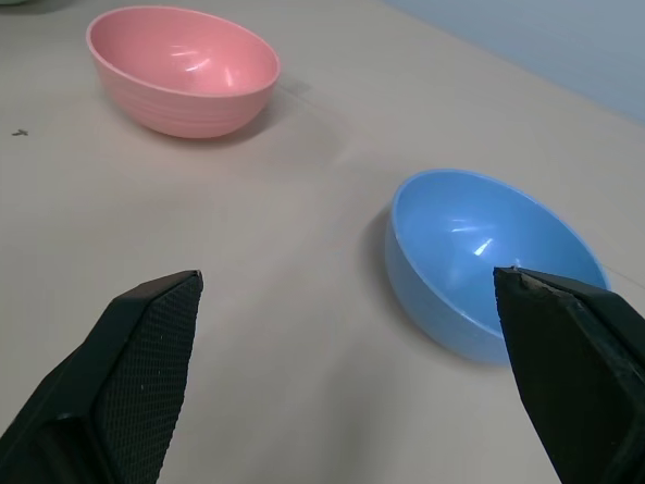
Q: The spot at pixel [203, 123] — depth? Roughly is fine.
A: The depth is 11 in.
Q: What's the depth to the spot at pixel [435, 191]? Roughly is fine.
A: About 11 in.
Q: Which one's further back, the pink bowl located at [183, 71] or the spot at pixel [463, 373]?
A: The farther one is the pink bowl located at [183, 71].
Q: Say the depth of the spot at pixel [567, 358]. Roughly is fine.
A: That's 3 in.
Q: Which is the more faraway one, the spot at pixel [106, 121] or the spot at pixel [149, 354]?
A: Farther: the spot at pixel [106, 121]
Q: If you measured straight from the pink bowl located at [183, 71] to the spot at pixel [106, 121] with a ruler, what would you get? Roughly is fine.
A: Straight line: 3 in.
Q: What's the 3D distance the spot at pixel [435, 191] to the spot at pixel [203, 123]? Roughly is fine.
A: That's roughly 6 in.
